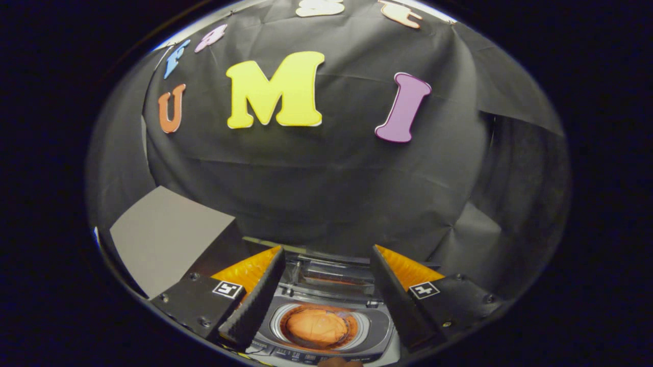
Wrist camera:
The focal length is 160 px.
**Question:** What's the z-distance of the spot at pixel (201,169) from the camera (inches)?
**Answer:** That's 25.4 in.

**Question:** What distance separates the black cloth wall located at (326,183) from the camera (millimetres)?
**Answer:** Looks like 643 mm.

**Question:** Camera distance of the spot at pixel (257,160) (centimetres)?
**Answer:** The depth is 59.6 cm.

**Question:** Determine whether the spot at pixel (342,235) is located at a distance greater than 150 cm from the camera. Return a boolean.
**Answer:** False

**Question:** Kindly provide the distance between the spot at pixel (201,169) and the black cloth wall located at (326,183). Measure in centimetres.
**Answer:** Best guess: 65.3 cm.

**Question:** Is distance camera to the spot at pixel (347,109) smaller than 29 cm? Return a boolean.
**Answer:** False

